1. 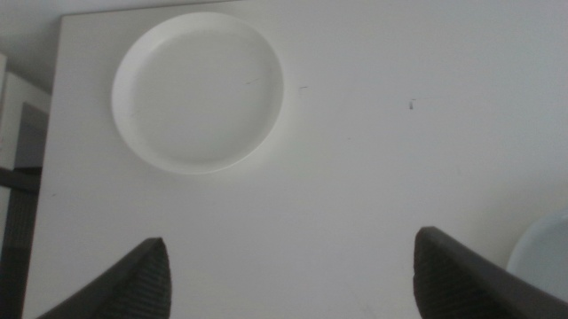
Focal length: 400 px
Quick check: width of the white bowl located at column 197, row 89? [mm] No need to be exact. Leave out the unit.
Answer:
186
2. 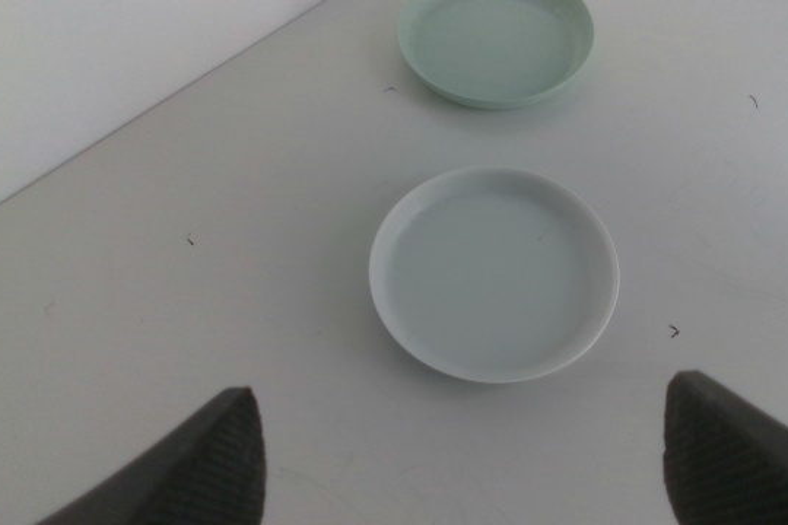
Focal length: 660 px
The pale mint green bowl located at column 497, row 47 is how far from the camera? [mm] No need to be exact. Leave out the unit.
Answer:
683
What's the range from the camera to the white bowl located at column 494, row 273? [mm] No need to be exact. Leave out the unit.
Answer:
531
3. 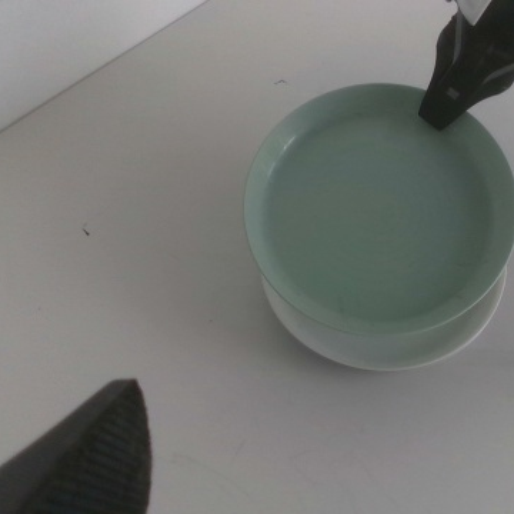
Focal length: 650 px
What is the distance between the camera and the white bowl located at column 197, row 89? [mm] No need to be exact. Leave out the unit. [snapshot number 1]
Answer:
445
